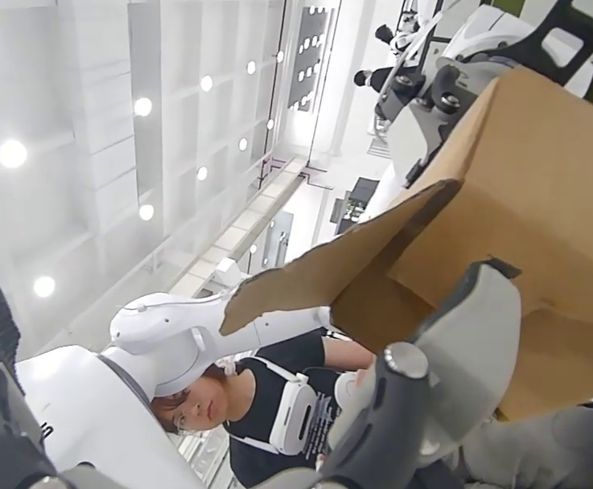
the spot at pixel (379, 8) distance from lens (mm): 6260
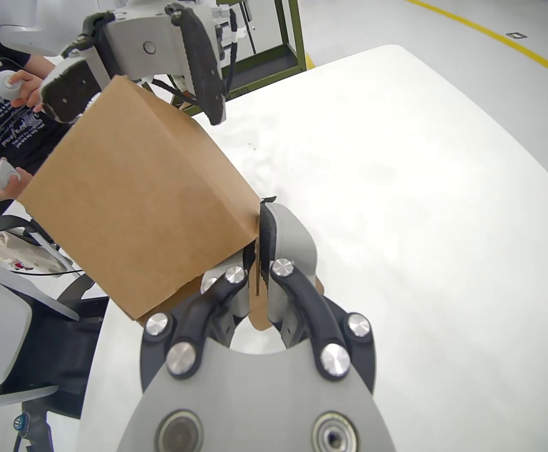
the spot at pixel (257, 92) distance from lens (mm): 480
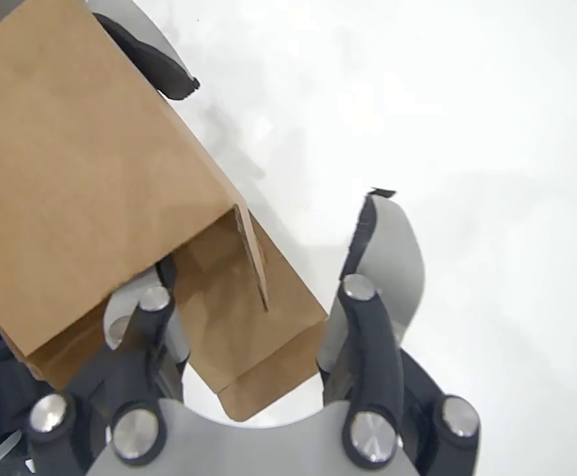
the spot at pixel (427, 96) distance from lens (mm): 242
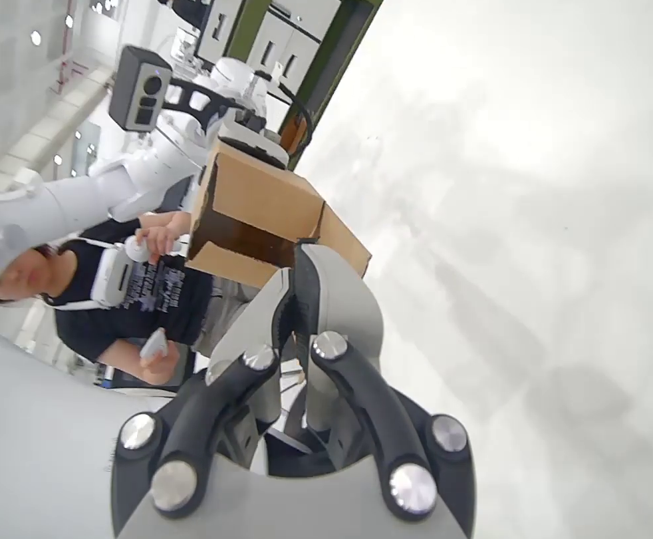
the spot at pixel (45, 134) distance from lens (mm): 4190
